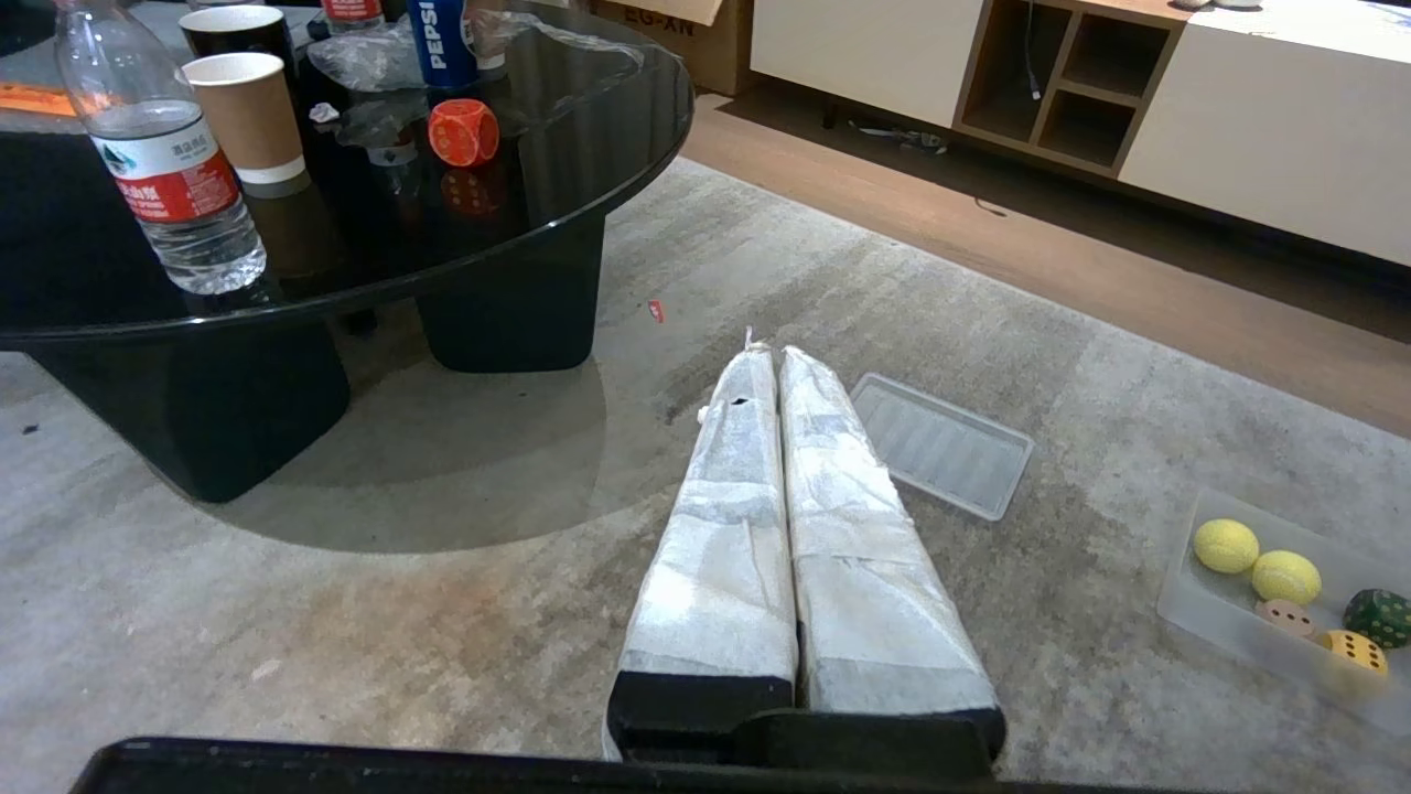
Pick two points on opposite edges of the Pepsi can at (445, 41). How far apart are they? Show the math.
True size: about 6.2 cm
Opposite edges: (416, 47), (471, 37)
Size in the image = sqrt((471 - 416)^2 + (47 - 37)^2) = 56 px
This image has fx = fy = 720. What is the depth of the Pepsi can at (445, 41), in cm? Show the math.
Depth = focal length * true size / size in the image = 720 * 6.2 / 56 = 79.7 cm
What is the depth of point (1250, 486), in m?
1.007
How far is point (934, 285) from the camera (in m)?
1.373
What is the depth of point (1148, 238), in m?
1.546
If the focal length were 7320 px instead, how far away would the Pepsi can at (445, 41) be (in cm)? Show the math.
Depth = focal length * true size / size in the image = 7320 * 6.2 / 56 = 810.4 cm
